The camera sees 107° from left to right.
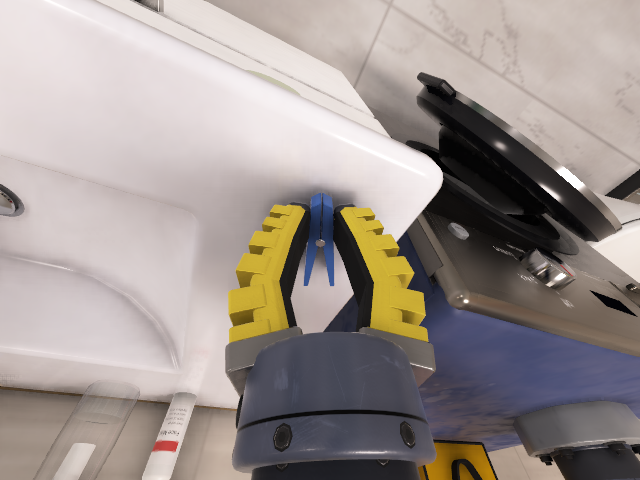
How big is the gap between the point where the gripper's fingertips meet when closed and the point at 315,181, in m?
0.032

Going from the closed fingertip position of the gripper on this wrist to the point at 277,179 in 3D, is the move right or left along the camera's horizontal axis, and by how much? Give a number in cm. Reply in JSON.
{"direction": "left", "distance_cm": 2.4}

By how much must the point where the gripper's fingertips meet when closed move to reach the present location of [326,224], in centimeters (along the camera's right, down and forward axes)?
(0.2, -0.7, 0.6)

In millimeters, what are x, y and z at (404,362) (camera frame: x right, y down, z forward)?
(22, 32, 63)

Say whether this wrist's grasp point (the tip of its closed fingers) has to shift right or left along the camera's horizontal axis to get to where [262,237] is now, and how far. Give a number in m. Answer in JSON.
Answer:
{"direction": "left", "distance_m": 0.026}

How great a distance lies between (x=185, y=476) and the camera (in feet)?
1.057

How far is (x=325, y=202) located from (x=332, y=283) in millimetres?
62

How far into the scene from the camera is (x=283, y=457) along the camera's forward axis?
1.76 inches

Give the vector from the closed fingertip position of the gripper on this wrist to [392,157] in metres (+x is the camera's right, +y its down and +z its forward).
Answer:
(0.036, -0.041, 0.000)

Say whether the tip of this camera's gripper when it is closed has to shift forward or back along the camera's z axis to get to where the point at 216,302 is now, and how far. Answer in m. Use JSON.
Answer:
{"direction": "forward", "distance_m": 0.079}

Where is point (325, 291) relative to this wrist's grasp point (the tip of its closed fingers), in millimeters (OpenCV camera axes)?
(3, 43, 72)

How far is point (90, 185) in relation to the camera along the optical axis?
0.233 meters

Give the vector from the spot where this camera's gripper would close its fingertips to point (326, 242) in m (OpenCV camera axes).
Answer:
(0.003, 0.003, 0.014)

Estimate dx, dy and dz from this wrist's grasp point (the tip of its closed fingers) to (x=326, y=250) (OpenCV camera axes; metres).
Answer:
(0.003, 0.008, 0.018)

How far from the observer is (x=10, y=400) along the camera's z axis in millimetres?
310

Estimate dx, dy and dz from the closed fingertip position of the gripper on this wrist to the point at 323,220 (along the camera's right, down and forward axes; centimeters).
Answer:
(0.1, -0.9, 0.4)

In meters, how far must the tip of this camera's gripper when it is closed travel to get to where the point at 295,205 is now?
0.021

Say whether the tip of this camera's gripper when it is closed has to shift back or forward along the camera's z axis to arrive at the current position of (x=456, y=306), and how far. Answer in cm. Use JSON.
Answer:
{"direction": "forward", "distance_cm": 7.8}
